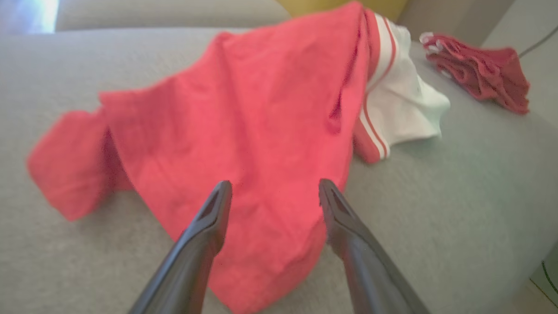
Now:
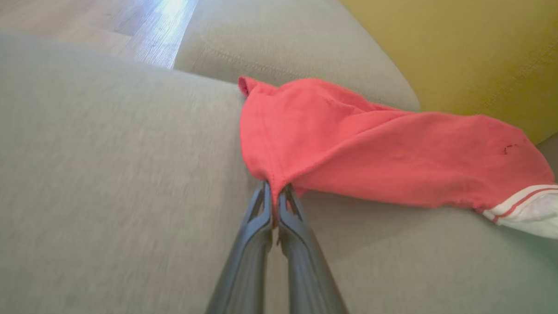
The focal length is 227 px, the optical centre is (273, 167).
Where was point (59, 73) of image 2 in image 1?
out of view
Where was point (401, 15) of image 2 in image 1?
out of view
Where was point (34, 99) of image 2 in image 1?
out of view
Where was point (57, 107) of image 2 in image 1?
out of view
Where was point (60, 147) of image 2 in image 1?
out of view
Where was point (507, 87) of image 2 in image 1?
out of view
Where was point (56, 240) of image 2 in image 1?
out of view
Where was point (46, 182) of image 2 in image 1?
out of view
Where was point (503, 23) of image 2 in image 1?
out of view
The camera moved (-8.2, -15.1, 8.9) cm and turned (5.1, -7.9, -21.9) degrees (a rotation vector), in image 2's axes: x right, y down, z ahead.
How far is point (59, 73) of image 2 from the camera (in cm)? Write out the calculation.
Same point in image 1: out of view, so can't triangulate
Depth by eye ≈ 18.9 cm
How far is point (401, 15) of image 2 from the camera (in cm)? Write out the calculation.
Same point in image 1: out of view, so can't triangulate
Depth by eye ≈ 70.3 cm
